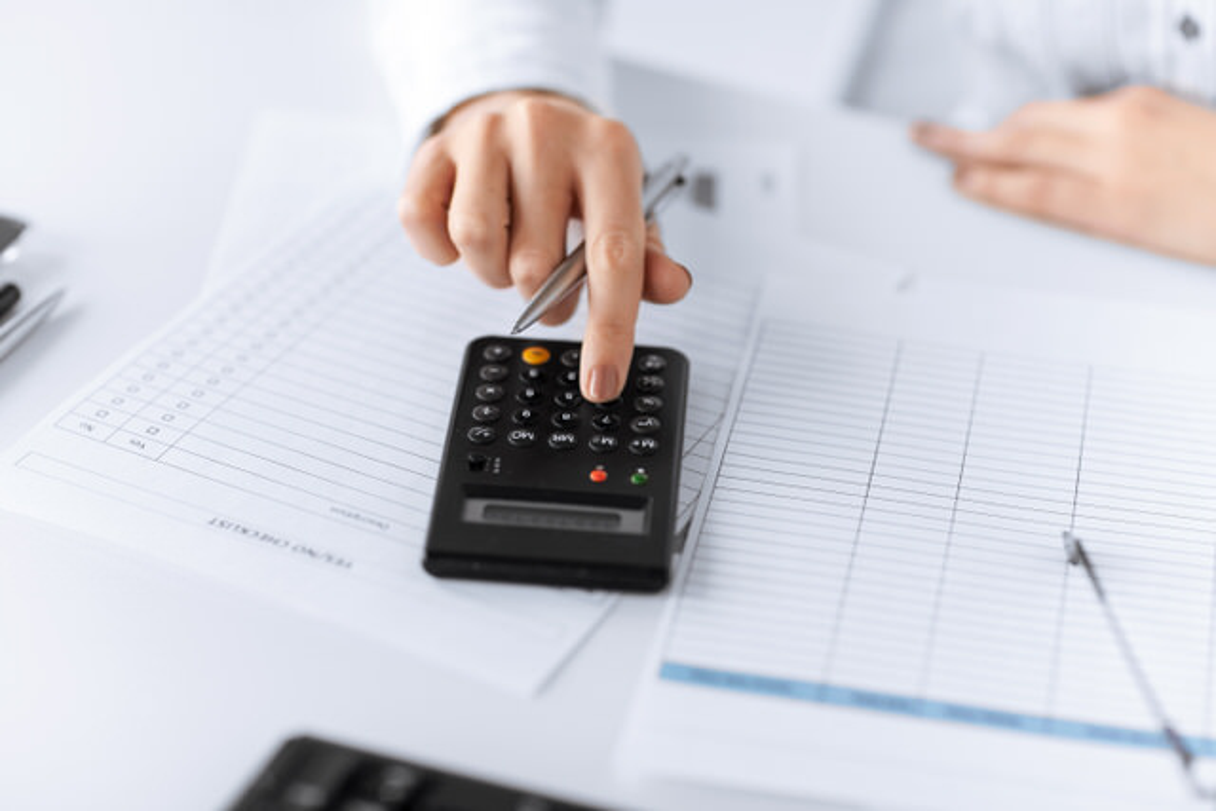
Query: Which sits closer to the camera, the spot at pixel (816, 688) or the spot at pixel (282, 69), in this frame?
Result: the spot at pixel (816, 688)
Query: What's the depth to the calculator at (559, 470)? In mm, please.
Result: 515 millimetres
Query: please estimate depth for the pen at (578, 255)
In mm, please.
Result: 570 millimetres
Query: Camera-to-spot at pixel (227, 390) range? In mm, please.
Result: 560 millimetres
Query: Please tell me the depth of the calculator display screen as seen from the camera. In mm, please.
Result: 503 millimetres
